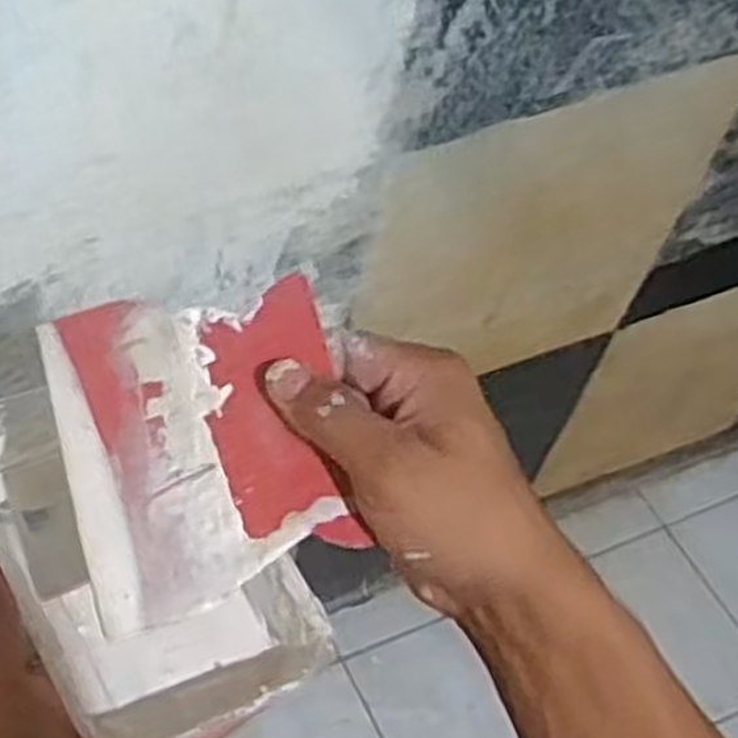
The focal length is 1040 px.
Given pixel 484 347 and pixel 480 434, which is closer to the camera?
pixel 480 434

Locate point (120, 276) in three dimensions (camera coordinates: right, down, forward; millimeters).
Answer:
(-195, -72, 801)

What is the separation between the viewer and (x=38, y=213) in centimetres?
71.7

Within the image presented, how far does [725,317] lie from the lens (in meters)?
1.471

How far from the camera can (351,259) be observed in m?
0.946

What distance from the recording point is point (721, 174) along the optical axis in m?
1.143

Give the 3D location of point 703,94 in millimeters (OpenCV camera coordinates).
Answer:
(298, -249, 1024)

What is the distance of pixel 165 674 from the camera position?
443 mm

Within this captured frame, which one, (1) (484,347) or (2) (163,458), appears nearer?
(2) (163,458)

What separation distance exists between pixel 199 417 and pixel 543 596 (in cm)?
14.2

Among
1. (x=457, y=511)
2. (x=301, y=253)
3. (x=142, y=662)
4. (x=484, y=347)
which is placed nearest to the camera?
(x=457, y=511)

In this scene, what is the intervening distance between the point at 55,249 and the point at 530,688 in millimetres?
502

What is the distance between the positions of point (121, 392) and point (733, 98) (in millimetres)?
822

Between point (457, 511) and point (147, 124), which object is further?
point (147, 124)

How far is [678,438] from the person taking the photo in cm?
169.8

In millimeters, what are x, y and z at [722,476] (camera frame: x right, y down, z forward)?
(575, 182, 1818)

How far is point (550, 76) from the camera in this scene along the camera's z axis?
0.889 m

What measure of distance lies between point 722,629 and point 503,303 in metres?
0.863

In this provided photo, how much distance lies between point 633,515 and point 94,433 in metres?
1.521

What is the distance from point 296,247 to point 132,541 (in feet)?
1.756

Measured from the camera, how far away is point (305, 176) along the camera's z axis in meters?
0.838

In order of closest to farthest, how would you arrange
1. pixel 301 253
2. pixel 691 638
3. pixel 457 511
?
pixel 457 511, pixel 301 253, pixel 691 638

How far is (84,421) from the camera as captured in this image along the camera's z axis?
390mm
